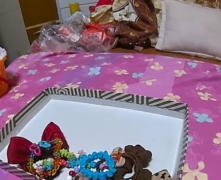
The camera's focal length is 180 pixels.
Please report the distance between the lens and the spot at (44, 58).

Estimated at 773 mm.

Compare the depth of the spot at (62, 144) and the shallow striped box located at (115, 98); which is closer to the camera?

The spot at (62, 144), it seems.

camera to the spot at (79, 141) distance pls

Estimated at 309 mm.

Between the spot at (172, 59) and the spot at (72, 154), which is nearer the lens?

The spot at (72, 154).

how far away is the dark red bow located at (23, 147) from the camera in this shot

The depth is 262 mm.

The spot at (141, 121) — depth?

Roughly 343 mm.

